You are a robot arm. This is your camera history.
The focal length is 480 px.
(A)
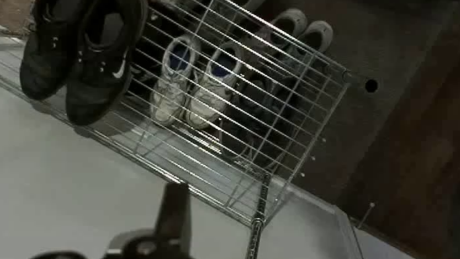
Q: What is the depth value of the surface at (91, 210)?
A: 0.87m
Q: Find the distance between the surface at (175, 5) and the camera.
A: 1.43m
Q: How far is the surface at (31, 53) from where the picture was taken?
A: 1.05m
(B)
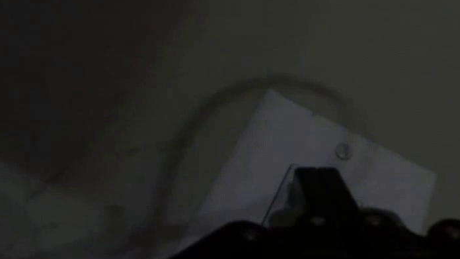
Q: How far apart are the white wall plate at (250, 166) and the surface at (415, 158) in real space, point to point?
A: 0.07m
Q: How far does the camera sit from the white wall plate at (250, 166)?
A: 0.20m
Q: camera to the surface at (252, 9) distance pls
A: 0.23m
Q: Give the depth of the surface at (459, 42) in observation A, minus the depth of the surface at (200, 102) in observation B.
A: 1.41m
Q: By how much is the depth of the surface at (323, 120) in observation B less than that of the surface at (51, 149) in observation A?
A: 0.82m
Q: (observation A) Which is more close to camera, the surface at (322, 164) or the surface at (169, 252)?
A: The surface at (169, 252)
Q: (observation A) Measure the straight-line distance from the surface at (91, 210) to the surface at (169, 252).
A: 0.80m
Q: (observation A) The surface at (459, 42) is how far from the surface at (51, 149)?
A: 1.32m
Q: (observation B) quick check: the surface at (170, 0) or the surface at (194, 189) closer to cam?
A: The surface at (194, 189)
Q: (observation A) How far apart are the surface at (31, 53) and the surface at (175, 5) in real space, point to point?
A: 0.50m
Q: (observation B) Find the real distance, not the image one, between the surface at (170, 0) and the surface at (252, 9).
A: 0.04m
